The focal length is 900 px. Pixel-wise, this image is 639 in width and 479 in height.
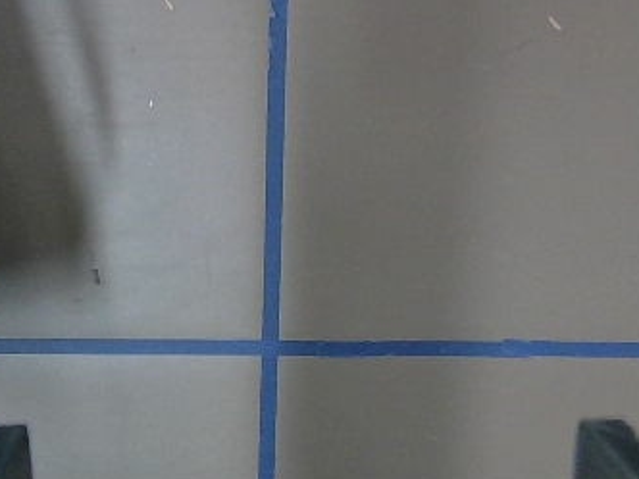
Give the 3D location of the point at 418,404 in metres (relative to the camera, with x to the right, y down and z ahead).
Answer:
(0.059, 0.099, 0.548)

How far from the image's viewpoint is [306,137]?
1.618ft

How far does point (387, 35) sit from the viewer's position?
0.48 metres

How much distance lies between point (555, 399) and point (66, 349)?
29.2 cm

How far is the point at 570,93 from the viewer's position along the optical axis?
49.7 centimetres

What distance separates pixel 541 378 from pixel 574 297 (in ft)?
0.17

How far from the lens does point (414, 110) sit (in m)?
0.49

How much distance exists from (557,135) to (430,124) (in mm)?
70

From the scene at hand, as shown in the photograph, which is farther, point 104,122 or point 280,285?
point 280,285

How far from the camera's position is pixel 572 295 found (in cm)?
53.4

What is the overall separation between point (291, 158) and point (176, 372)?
14.5cm

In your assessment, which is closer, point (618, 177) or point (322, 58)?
point (322, 58)

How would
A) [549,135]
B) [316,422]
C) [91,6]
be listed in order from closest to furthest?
[91,6] < [549,135] < [316,422]

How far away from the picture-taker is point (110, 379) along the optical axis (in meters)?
0.53

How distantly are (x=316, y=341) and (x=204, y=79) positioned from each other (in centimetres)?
16.5

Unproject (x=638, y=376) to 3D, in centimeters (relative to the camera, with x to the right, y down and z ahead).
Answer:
(18.7, 8.1, 55.3)

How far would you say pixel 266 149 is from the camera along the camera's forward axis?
493 mm

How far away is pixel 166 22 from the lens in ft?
1.54

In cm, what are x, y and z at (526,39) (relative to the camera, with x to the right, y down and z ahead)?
(10.9, -10.6, 48.7)

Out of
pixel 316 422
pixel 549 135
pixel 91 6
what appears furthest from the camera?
pixel 316 422

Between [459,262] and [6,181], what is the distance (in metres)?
0.26

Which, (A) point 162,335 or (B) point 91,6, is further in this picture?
(A) point 162,335

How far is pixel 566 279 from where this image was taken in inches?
20.88
